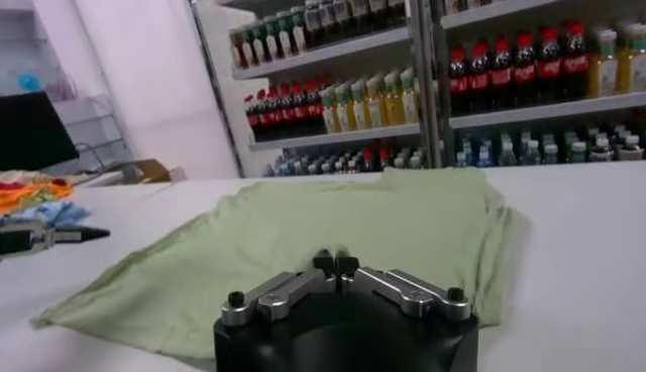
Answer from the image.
What's the z-distance of the shirt at pixel (333, 222) from the camera?
Answer: Estimated at 2 ft.
What's the z-distance of the surface at (401, 26) from the camera?
Answer: Estimated at 4 ft.
What's the z-distance of the surface at (368, 86) from the camera?
Answer: Estimated at 5 ft.
What's the z-distance of the surface at (181, 97) from the camera?
Answer: Estimated at 9 ft.
